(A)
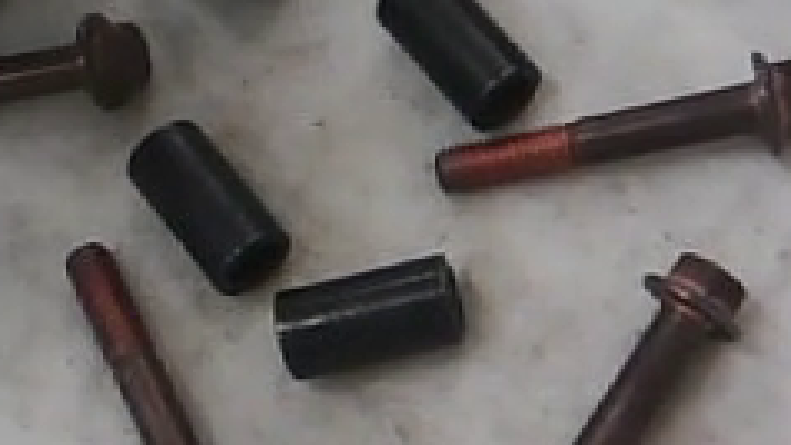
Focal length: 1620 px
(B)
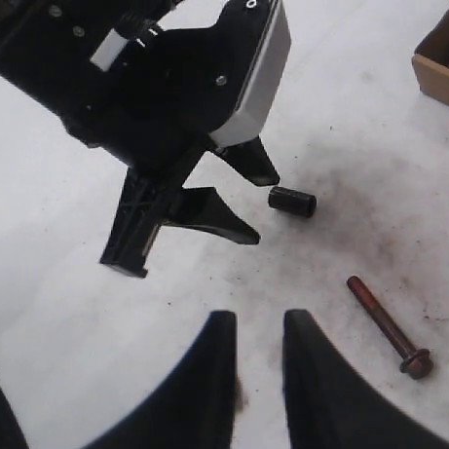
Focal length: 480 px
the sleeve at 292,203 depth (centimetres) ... 36.0
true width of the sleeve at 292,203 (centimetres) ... 1.9
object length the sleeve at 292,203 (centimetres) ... 3.7
